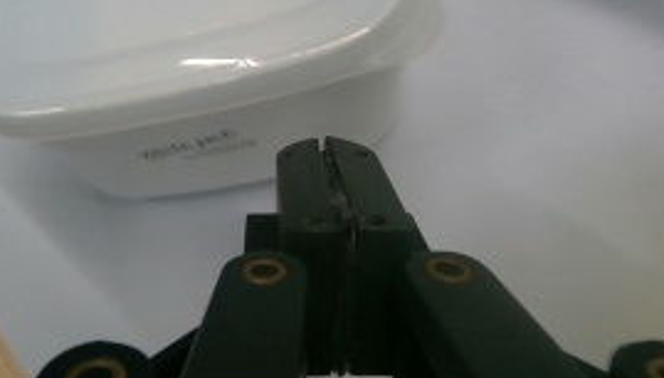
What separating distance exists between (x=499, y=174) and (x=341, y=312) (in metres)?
0.10

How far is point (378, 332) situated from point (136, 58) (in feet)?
0.24

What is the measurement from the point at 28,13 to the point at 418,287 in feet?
0.35

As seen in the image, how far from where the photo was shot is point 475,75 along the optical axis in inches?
6.79

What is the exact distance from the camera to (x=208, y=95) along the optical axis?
10.6 cm

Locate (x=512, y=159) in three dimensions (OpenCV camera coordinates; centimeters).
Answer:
(5.2, -0.9, 16.2)

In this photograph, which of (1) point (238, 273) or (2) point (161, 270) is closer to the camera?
(1) point (238, 273)

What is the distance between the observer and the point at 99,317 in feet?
0.52

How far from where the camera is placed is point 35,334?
15.8 centimetres

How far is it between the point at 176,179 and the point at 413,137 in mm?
72

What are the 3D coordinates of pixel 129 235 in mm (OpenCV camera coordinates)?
(-64, 15, 166)

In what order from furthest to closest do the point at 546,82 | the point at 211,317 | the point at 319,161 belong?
the point at 546,82, the point at 319,161, the point at 211,317

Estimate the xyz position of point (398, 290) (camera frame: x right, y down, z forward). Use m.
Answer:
(0.009, 0.014, 0.075)

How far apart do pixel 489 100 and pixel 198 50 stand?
0.322 ft

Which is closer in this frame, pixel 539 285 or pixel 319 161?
pixel 319 161

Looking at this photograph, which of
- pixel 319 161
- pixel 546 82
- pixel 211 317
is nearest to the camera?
pixel 211 317

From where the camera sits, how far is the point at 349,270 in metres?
0.08

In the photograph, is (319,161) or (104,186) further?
(104,186)

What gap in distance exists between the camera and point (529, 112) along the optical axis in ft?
0.55

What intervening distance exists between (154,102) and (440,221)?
89 mm

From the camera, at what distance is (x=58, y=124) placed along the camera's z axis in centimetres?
10.6

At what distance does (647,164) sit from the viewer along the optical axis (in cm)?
15.7

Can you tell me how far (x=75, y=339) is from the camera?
6.16 inches
